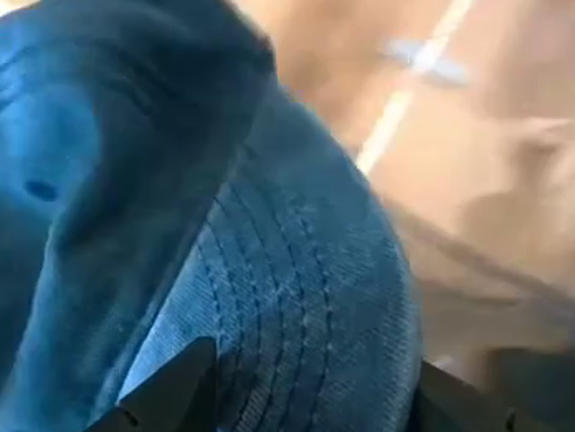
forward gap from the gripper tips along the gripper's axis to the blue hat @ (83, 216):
4 cm.
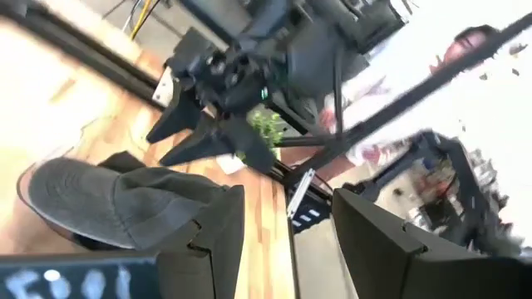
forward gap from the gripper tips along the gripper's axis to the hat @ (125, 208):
16 cm.
